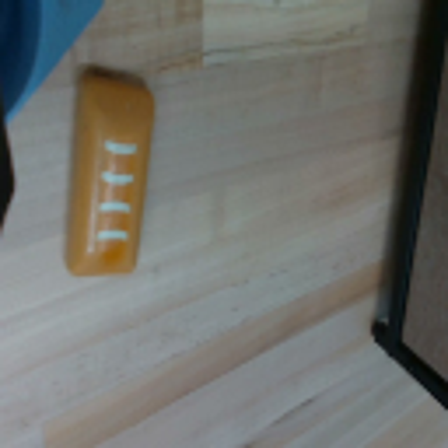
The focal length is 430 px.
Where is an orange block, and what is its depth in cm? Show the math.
Position in the image: (110, 169)
Edges: (70, 170), (144, 175)
Size in pixels = √((144 − 70)² + (175 − 170)²) = 74 px
True size ≈ 5.2 cm
Distance = focal length × true size / size in pixels = 430 × 5.2 / 74 = 30.2 cm
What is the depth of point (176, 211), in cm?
36.9
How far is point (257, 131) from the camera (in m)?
0.390
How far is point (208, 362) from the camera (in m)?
0.429
